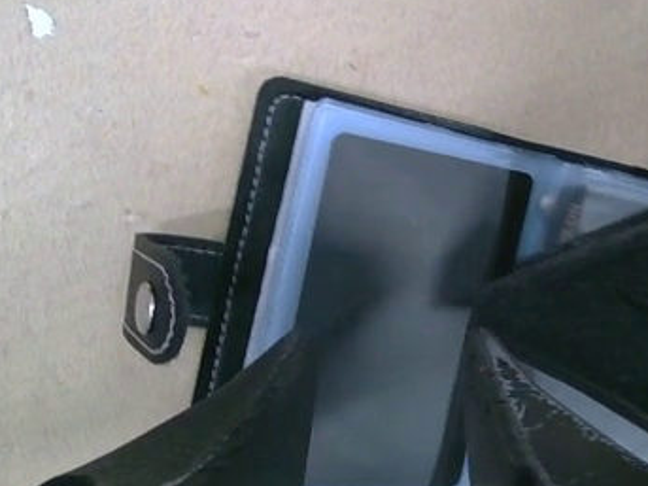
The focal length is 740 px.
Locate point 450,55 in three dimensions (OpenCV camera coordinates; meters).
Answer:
(0.032, -0.047, 0.181)

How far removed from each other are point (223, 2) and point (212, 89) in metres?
0.020

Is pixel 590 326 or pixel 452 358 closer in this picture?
pixel 590 326

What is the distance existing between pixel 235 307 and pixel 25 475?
0.213 feet

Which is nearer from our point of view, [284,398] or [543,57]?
[284,398]

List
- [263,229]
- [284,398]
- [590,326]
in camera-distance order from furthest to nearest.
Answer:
[263,229] > [590,326] > [284,398]

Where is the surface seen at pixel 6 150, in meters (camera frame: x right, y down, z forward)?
(-0.069, -0.021, 0.172)

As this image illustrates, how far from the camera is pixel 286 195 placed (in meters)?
0.171

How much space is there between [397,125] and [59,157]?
77mm

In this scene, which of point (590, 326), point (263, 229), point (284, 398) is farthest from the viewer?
point (263, 229)

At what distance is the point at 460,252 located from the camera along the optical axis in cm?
17.8

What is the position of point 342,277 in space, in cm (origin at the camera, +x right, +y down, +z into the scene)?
(0.5, 0.8, 17.6)

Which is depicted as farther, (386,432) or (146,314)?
(386,432)

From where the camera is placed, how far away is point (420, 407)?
0.606 ft

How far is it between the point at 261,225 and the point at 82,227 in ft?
0.135

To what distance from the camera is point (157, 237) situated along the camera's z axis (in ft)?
0.585

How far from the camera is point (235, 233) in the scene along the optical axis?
17.5 cm

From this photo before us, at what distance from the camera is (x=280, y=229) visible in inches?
6.77

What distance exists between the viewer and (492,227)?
0.584 feet

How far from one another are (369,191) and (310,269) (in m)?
0.023

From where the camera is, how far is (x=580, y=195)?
0.180 meters

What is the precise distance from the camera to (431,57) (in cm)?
18.0

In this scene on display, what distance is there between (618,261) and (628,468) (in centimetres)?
7.6
